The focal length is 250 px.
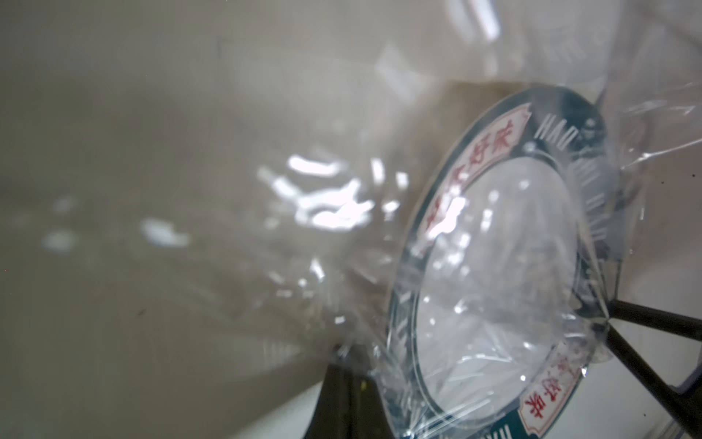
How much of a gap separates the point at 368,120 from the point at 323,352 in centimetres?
7.6

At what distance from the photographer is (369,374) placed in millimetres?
77

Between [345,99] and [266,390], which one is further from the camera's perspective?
[266,390]

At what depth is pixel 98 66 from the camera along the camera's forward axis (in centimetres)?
5.3

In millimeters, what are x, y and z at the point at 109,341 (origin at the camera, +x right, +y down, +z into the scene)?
(-63, 30, 64)

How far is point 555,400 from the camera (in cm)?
15.7

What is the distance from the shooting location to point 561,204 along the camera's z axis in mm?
126

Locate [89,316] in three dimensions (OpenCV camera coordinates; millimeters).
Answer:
(-66, 23, 61)

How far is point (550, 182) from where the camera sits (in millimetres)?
117

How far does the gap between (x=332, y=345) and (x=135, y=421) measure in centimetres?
6.0

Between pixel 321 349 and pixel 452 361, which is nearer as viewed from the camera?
pixel 321 349

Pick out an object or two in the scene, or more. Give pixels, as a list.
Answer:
- plate (493, 265)

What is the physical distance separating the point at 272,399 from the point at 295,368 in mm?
13

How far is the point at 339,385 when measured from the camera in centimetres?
7.2

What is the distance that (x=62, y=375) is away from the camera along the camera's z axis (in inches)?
2.41

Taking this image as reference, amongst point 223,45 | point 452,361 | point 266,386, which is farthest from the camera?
point 452,361

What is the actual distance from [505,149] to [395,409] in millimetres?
111

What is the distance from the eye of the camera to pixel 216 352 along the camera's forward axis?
7.7 centimetres
